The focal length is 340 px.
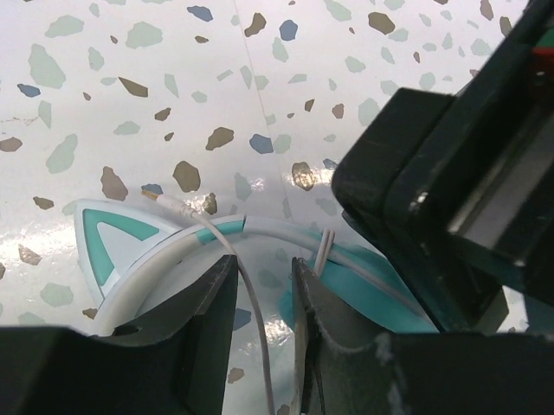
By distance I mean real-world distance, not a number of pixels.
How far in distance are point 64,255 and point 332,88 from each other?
190 millimetres

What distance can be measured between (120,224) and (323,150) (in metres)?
0.128

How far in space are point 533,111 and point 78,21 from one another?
0.232 metres

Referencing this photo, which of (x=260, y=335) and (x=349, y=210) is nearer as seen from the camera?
(x=349, y=210)

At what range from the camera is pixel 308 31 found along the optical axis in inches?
8.93

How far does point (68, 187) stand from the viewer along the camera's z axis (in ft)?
0.599

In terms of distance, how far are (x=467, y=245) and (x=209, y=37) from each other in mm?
210

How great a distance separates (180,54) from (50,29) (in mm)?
71

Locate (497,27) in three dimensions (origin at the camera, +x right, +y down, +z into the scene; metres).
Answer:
(0.171, -0.146, 0.266)

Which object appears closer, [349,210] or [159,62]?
[349,210]

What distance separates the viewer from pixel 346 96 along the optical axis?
0.228 m

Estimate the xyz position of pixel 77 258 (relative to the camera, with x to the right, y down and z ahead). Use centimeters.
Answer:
(-11.0, 2.6, 18.0)

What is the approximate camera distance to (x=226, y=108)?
208 millimetres

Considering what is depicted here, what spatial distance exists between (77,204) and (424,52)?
9.83 inches

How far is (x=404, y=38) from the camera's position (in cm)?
24.5

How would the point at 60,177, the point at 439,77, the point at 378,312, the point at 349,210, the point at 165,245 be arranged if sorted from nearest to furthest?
1. the point at 349,210
2. the point at 378,312
3. the point at 165,245
4. the point at 60,177
5. the point at 439,77

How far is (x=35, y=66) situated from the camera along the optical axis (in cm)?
18.5

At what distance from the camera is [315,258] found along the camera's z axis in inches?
6.12

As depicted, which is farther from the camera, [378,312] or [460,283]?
[378,312]

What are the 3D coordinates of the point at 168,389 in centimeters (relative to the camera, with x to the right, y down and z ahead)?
(-2.3, 3.6, 6.8)

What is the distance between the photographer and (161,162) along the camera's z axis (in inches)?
7.70

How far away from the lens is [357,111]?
0.229 m

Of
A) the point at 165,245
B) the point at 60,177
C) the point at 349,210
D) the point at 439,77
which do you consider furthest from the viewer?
the point at 439,77
